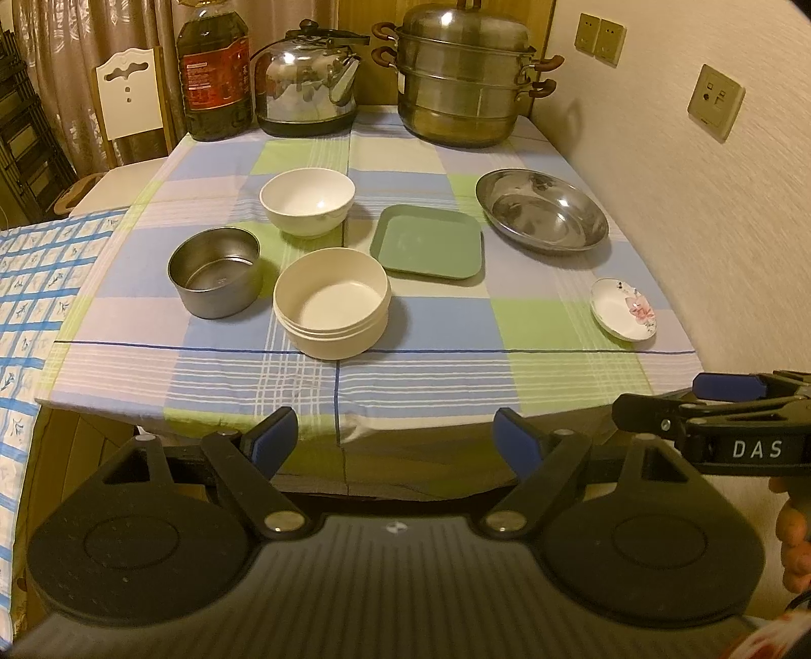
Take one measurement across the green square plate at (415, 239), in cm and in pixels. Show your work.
Actual span ~ 14.3 cm
Edges: (374, 234), (482, 249)
Span in pixels = sqrt((482 - 374)**2 + (249 - 234)**2) = 109 px
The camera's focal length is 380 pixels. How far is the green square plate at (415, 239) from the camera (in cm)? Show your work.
Distance = focal length * actual span / span in pixels = 380 * 14.3 / 109 = 49.9 cm
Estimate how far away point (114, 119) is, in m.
1.143
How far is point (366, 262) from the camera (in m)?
0.403
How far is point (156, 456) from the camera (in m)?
0.075
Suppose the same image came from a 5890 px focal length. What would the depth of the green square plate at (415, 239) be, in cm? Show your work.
Distance = focal length * actual span / span in pixels = 5890 * 14.3 / 109 = 772.7 cm
